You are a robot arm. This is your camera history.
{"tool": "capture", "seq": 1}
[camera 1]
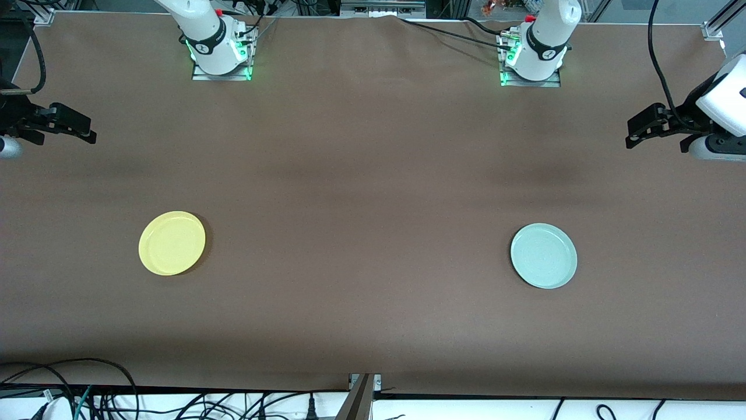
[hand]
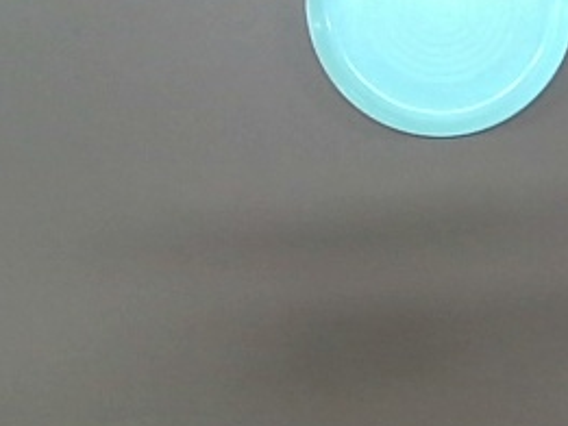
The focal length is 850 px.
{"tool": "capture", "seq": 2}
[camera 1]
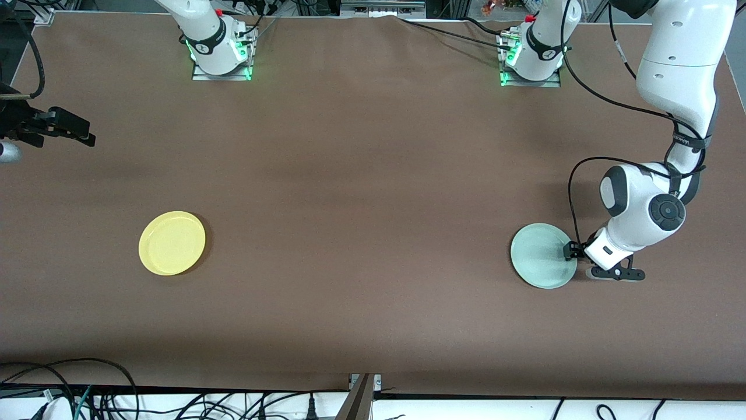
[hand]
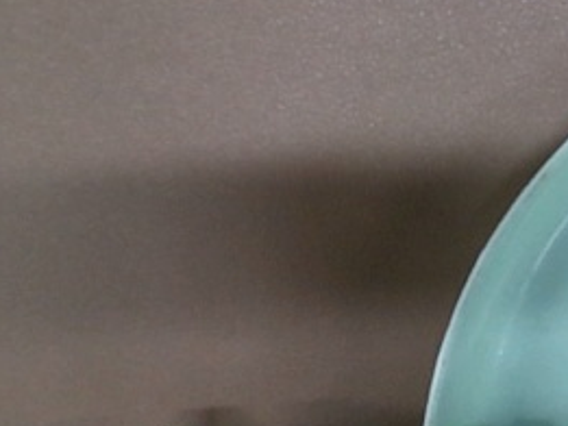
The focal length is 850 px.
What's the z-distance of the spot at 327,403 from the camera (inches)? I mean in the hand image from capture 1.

Depth: 25.5 in.

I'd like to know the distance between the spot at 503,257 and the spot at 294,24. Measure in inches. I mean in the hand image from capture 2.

Roughly 2.3 in in a straight line.

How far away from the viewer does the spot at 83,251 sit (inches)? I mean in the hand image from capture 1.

Close to 25.8 in.

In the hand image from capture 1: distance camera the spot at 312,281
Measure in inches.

The camera is 24.8 in from the spot at 312,281.

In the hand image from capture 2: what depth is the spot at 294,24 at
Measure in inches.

About 6.3 in.

